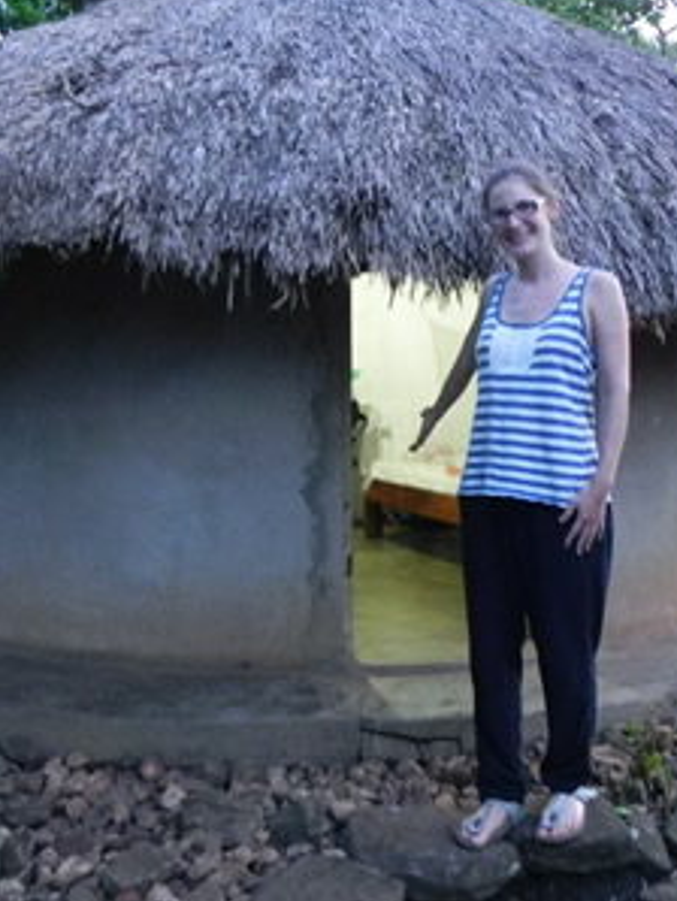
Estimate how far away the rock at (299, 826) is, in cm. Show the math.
Edge pixels: (268, 822), (329, 822)
Actual size ≈ 17.0 cm
Size in the image = 329 − 268 = 61 px
Focal length ≈ 1050 px
Depth = focal length × actual size ÷ size in the image = 1050 × 17.0 ÷ 61 = 292.6 cm
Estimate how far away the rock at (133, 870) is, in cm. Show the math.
Edge pixels: (103, 883), (169, 853)
Actual size ≈ 18.9 cm
Size in the image = √((169 − 103)² + (883 − 853)²) = 72 px
Depth = focal length × actual size ÷ size in the image = 1050 × 18.9 ÷ 72 = 275.6 cm
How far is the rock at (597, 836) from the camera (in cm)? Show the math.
Edge pixels: (517, 842), (636, 842)
Actual size ≈ 31.4 cm
Size in the image = 636 − 517 = 119 px
Depth = focal length × actual size ÷ size in the image = 1050 × 31.4 ÷ 119 = 277.1 cm
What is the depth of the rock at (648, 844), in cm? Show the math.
Edge pixels: (634, 805), (661, 875)
Actual size ≈ 20.3 cm
Size in the image = √((661 − 634)² + (875 − 805)²) = 75 px
Depth = focal length × actual size ÷ size in the image = 1050 × 20.3 ÷ 75 = 284.2 cm
